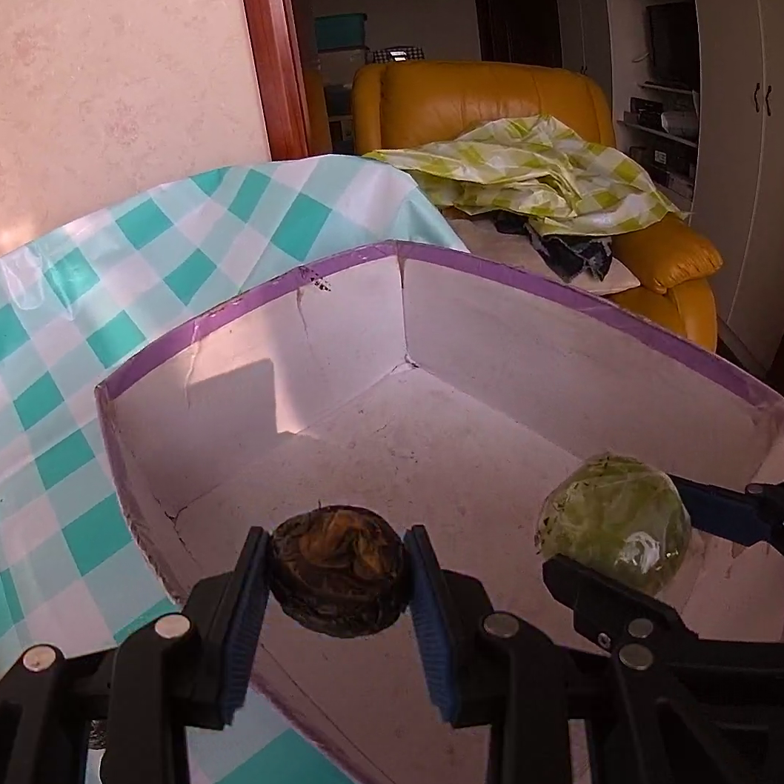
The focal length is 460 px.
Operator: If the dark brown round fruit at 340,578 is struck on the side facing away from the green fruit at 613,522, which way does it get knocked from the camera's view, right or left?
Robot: right
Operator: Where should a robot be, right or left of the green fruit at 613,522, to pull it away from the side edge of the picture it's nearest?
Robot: left
